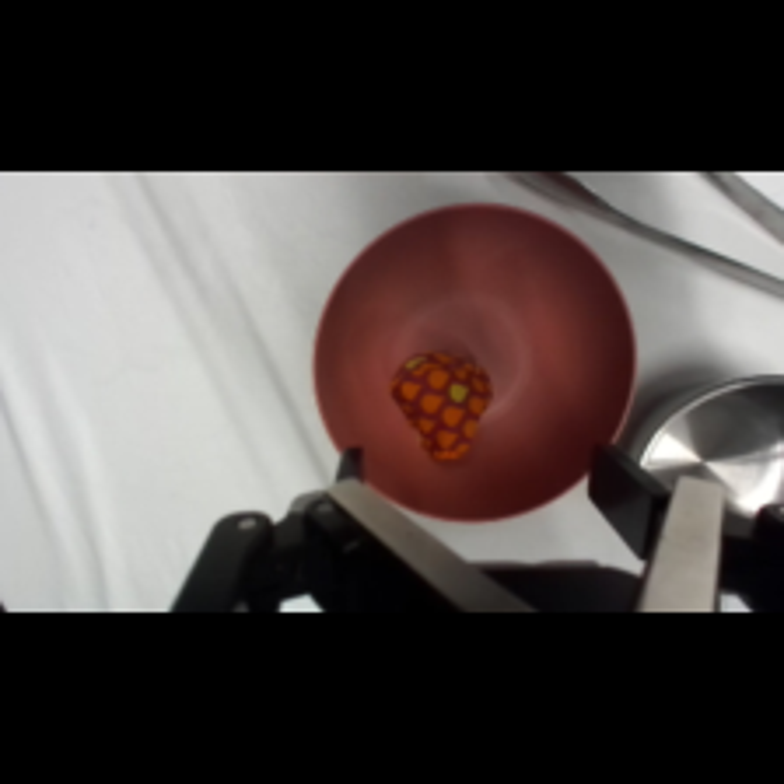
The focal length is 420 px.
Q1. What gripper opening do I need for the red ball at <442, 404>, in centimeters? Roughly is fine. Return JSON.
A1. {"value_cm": 6}

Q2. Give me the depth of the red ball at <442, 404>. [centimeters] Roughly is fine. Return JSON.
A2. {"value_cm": 28}

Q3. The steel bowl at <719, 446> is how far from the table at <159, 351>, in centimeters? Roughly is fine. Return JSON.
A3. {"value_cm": 39}

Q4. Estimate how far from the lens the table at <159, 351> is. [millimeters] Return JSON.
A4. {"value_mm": 308}

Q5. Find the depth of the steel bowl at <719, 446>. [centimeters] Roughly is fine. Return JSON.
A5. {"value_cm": 28}

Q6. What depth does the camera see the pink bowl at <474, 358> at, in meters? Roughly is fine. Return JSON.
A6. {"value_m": 0.28}

